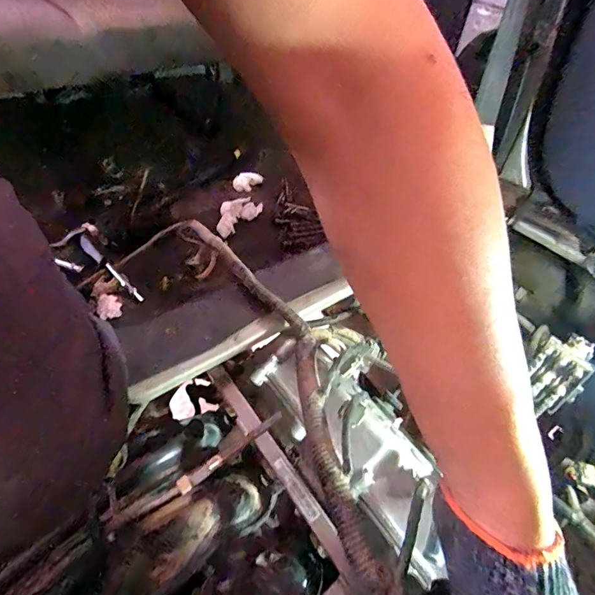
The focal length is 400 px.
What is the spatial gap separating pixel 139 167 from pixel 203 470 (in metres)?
0.650

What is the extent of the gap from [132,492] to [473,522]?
27.4 centimetres

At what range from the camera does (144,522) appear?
34.2cm

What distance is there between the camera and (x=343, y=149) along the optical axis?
0.194m

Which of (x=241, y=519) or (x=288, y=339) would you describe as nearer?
(x=241, y=519)

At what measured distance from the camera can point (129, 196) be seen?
73.5cm

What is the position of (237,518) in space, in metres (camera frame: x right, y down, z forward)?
(-0.053, 0.197, 0.371)

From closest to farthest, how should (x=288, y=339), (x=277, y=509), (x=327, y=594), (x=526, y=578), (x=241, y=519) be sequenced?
(x=526, y=578) < (x=327, y=594) < (x=241, y=519) < (x=277, y=509) < (x=288, y=339)

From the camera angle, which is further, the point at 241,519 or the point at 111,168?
the point at 111,168

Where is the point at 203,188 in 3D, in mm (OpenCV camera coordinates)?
(-184, -213, 777)

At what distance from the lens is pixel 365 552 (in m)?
0.271

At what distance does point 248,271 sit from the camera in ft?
1.483

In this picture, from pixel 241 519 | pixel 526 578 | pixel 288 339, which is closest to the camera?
pixel 526 578

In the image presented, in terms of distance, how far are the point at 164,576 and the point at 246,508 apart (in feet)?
0.280

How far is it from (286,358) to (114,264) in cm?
29.3

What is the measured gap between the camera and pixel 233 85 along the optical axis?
717 millimetres

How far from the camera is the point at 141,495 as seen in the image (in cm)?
35.6

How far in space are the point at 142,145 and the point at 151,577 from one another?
0.665 m

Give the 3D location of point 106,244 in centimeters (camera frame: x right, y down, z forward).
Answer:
(-30.7, -8.7, 64.6)

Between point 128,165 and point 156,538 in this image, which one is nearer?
point 156,538

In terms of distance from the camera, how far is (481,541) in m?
0.215

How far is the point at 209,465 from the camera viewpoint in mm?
234

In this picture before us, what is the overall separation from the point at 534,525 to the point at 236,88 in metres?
0.751
